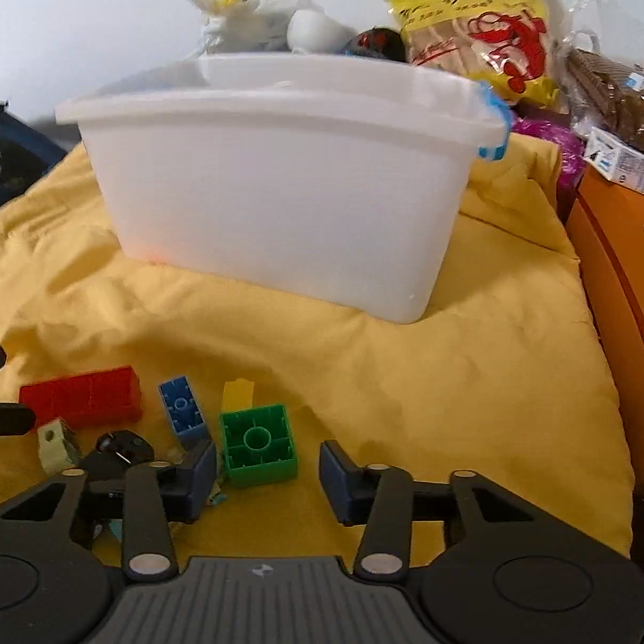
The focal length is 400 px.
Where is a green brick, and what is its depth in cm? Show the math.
Position in the image: (256, 441)
Opposite edges: (252, 408), (264, 483)
Size in pixels = √((264 - 252)² + (483 - 408)²) = 76 px
True size ≈ 3.5 cm
Distance = focal length · true size / size in pixels = 400 · 3.5 / 76 = 18.4 cm
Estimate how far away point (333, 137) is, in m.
0.16
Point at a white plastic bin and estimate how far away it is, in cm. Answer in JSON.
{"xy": [315, 175], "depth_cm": 18.3}
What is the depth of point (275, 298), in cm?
25.7
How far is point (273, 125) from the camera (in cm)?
16.5
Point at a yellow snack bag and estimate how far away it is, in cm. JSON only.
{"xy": [504, 56], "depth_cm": 29.5}
